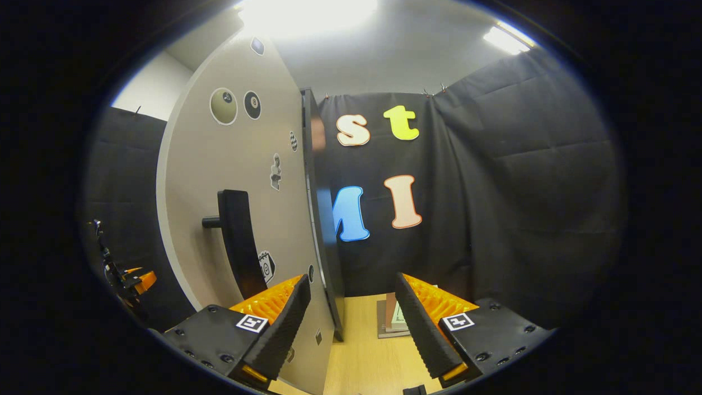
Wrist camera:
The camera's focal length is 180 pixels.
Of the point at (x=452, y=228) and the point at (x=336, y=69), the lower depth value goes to the point at (x=452, y=228).
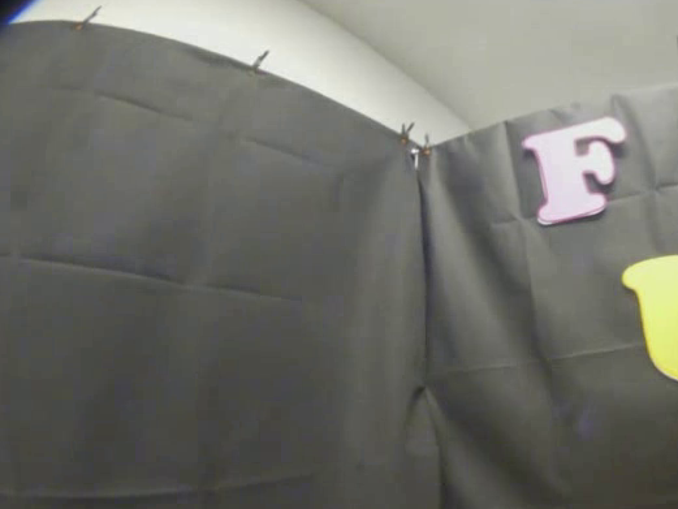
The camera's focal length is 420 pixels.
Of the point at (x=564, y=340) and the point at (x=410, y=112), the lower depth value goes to the point at (x=564, y=340).
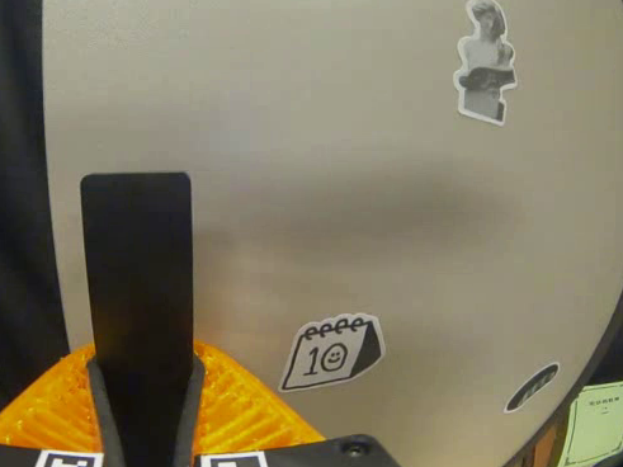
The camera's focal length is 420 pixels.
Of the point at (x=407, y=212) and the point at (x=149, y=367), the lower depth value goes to the point at (x=149, y=367).
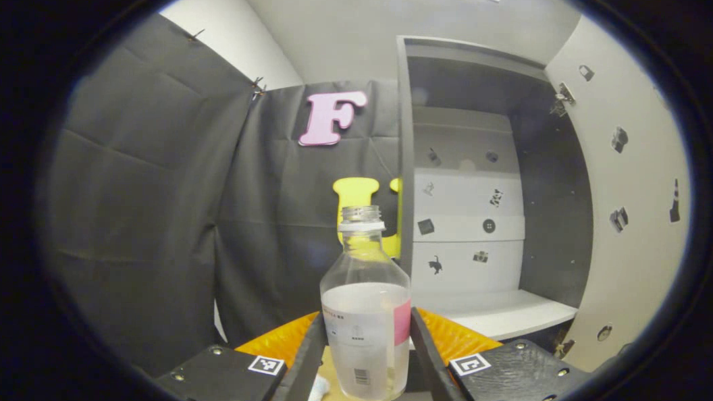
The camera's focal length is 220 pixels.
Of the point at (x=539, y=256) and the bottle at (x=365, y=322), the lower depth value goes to the bottle at (x=365, y=322).
